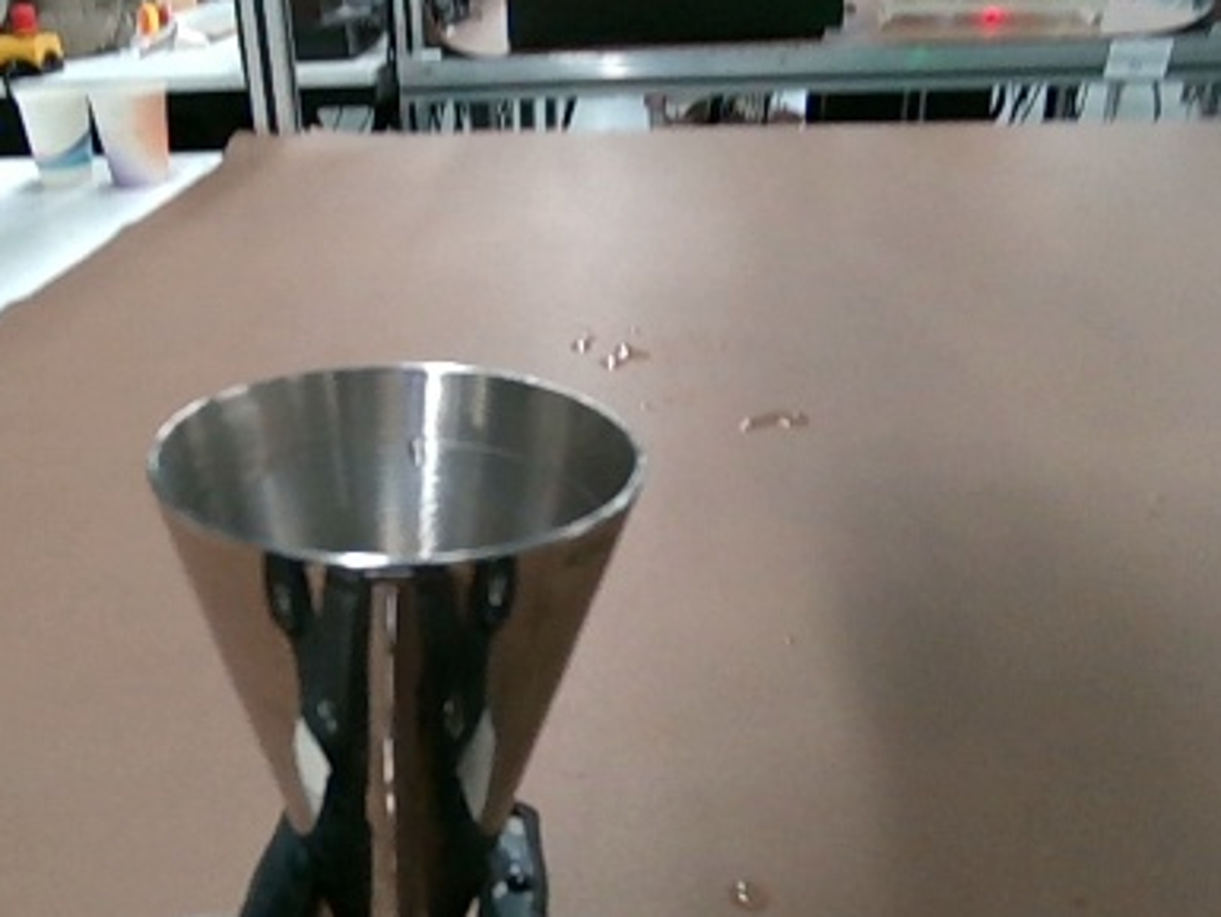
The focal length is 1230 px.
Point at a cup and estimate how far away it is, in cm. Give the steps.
Location: (134, 106)
Endpoints: (127, 83), (133, 184)
Size in pixels = √((133 − 127)² + (184 − 83)²) = 101 px
Actual size ≈ 9.0 cm
Distance = focal length × actual size / size in pixels = 1230 × 9.0 / 101 = 109.6 cm
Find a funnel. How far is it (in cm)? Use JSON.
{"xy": [401, 648], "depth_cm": 10.3}
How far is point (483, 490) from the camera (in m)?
0.14
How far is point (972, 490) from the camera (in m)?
0.50
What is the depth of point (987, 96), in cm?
171.1
